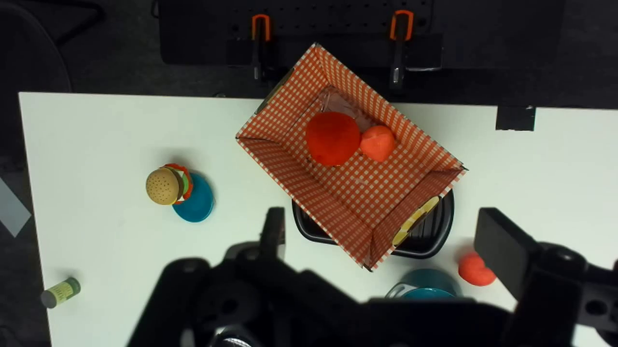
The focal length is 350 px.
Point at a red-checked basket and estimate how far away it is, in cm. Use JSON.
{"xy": [359, 196], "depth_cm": 56.1}
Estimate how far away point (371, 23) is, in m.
0.52
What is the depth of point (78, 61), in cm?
172.2
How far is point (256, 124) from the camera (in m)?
0.53
